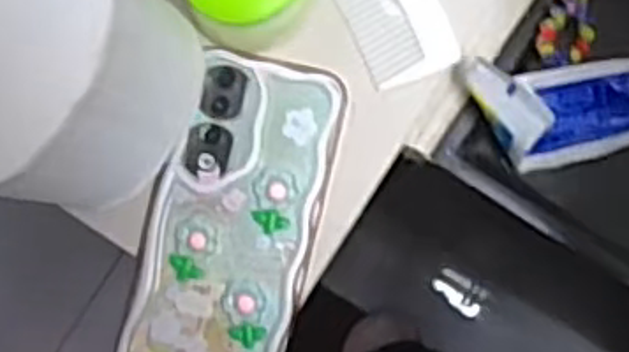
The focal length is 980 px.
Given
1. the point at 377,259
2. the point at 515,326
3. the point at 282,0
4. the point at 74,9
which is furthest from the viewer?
the point at 377,259

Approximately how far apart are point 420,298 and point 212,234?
134.6 centimetres

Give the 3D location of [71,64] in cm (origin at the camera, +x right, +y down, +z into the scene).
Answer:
(-8.7, -4.0, 34.7)

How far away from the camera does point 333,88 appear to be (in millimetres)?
468

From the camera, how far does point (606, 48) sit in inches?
22.65

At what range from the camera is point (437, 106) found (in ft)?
1.824

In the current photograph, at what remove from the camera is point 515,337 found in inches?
56.54

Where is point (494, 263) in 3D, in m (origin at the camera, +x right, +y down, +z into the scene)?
(0.313, 0.152, 1.747)

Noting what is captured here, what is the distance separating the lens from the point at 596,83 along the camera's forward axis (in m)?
0.555

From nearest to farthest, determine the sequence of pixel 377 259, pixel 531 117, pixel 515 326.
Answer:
pixel 531 117
pixel 515 326
pixel 377 259

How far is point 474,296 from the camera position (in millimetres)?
1798

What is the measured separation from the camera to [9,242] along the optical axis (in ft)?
4.661

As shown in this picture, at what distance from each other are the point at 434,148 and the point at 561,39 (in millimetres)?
92

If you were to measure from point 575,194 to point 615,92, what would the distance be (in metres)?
0.061

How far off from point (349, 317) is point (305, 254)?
855 millimetres

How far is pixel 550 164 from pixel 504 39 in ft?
0.245

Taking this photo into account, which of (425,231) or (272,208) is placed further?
(425,231)

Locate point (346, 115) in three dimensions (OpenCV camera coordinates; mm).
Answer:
(15, -29, 474)

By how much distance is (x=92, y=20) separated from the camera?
1.134ft

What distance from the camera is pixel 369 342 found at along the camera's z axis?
51.55 inches

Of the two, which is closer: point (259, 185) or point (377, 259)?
point (259, 185)

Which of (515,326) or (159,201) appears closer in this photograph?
(159,201)

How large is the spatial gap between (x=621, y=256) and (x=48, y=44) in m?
0.356
